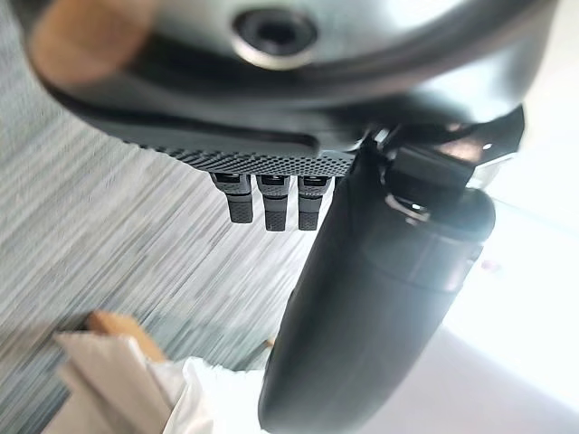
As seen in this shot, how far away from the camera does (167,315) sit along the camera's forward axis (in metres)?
1.037

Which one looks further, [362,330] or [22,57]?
[22,57]

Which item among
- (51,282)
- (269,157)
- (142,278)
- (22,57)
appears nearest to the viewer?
(269,157)

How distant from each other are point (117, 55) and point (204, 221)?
0.961m

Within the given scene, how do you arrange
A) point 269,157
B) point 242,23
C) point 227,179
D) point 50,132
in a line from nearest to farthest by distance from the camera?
1. point 242,23
2. point 269,157
3. point 227,179
4. point 50,132

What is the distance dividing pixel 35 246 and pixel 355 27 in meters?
0.822

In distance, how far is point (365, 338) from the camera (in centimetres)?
6.6

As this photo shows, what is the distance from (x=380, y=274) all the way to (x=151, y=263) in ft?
3.165

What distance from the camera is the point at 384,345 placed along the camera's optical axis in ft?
0.217

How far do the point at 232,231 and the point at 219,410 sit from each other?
0.623 meters

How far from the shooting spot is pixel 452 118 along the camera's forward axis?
0.051 metres

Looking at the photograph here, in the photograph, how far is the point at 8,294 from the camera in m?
0.606

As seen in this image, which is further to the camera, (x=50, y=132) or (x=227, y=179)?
(x=50, y=132)

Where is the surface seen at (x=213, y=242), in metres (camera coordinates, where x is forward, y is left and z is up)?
(1.042, 0.339, -0.058)

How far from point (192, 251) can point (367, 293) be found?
3.326 ft

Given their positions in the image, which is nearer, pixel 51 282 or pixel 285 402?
pixel 285 402

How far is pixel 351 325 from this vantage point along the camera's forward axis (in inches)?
2.56

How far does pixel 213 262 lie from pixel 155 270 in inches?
9.13

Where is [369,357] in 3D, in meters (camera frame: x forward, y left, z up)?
(0.068, -0.016, -0.032)

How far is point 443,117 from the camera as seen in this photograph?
0.050 m

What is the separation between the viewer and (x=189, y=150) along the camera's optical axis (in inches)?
2.83

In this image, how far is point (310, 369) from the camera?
0.074m

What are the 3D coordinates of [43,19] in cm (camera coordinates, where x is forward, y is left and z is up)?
(4.7, 4.6, 3.7)
